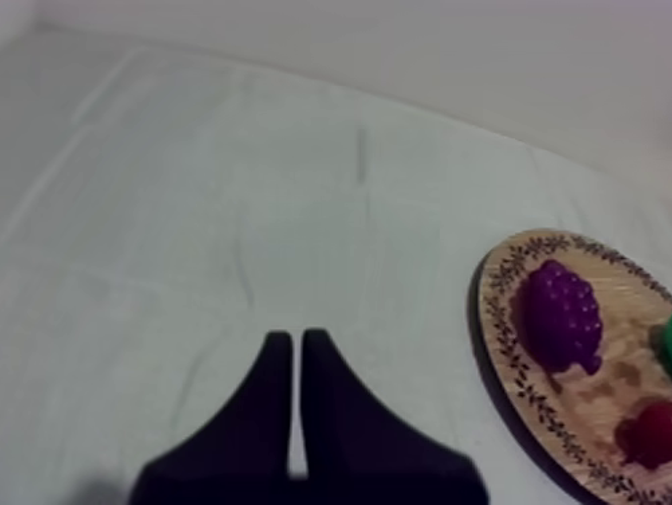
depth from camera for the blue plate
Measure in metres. There isn't a blue plate in this view.
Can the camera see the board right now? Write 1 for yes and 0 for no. 1
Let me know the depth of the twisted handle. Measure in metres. No twisted handle in view, so I can't say.
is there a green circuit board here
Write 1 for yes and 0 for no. 0
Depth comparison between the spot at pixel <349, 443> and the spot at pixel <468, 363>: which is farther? The farther one is the spot at pixel <468, 363>.
